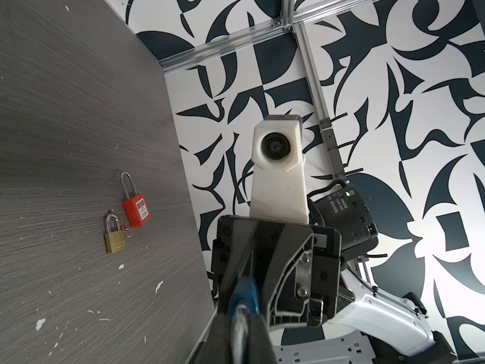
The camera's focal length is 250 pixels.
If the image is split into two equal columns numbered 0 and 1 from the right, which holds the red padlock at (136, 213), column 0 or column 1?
column 1
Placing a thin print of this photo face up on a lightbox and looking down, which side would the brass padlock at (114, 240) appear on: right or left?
left
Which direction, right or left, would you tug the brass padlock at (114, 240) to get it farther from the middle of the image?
left
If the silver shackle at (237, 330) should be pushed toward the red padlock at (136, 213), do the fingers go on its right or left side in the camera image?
right
